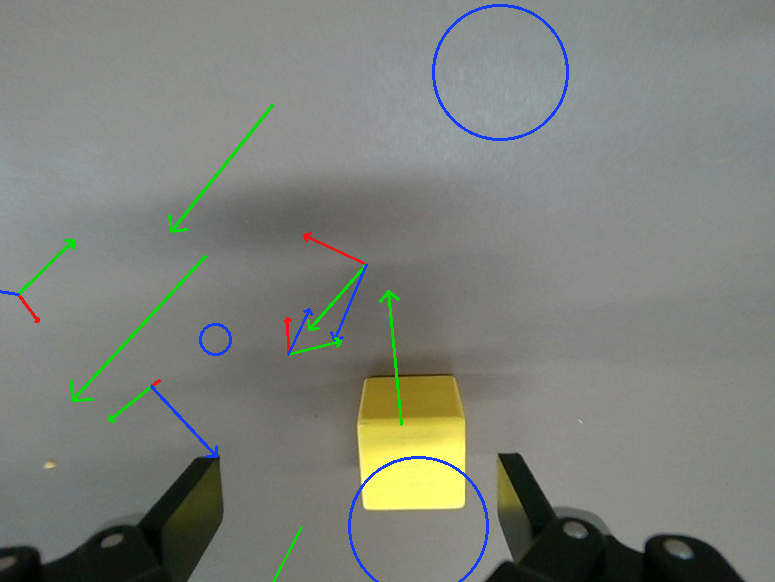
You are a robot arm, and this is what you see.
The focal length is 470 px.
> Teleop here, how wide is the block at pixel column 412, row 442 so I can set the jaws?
Close to 5.0 cm.
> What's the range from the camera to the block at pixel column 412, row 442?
21.8 cm from the camera.
